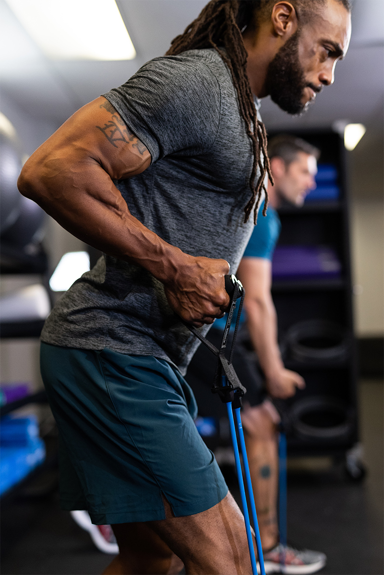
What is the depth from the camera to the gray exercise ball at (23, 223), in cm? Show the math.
Edge pixels: (34, 202), (11, 244)
Real size parallel to the image plane ≈ 23.6 cm
Size in pixels = √((34 - 11)² + (244 - 202)²) = 48 px
Focal length ≈ 470 px
Distance = focal length · real size / size in pixels = 470 · 23.6 / 48 = 231.1 cm
